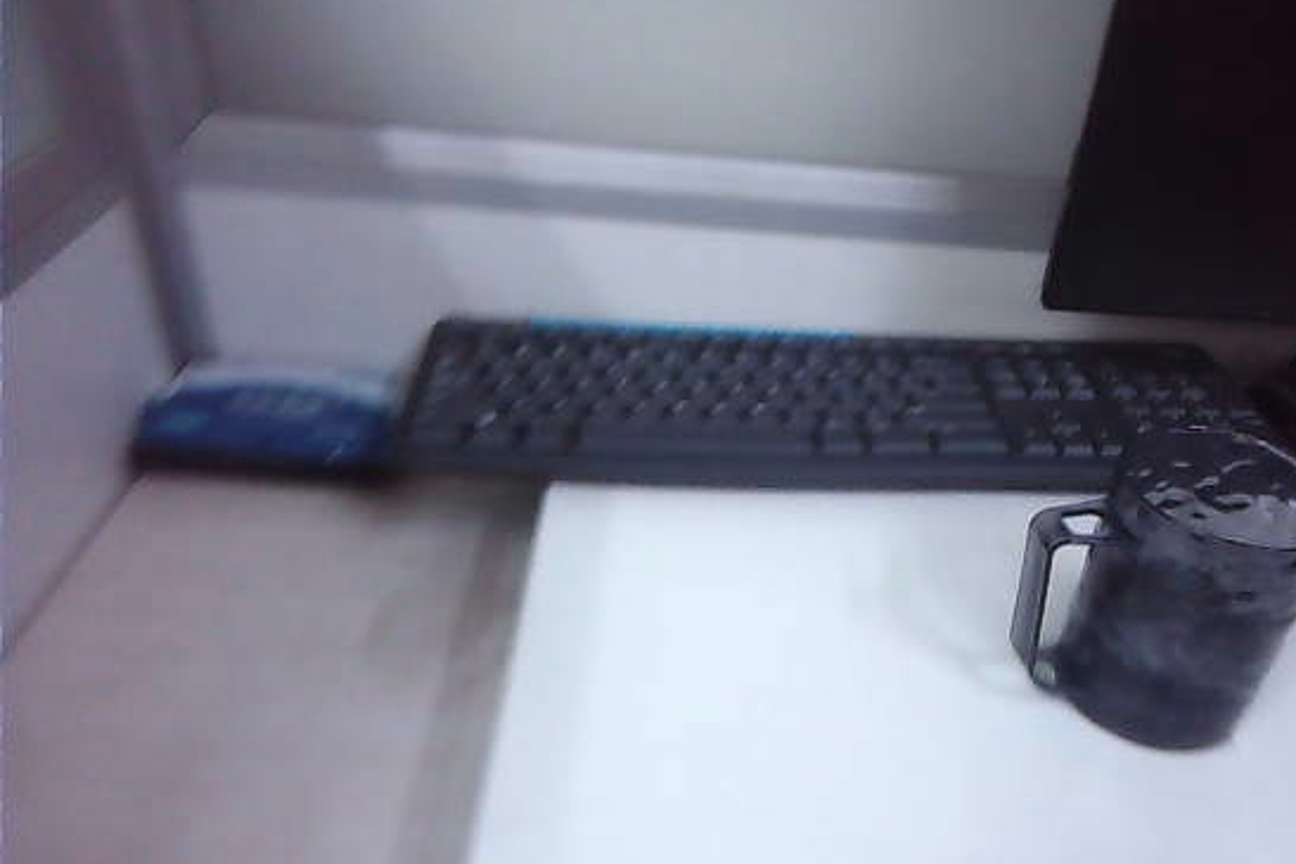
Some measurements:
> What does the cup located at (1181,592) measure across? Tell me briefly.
Around 0.091 m, I'd say.
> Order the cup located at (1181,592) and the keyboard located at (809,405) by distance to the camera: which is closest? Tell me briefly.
The cup is closer to the camera.
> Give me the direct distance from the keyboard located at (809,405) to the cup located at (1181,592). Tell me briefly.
~0.222 m
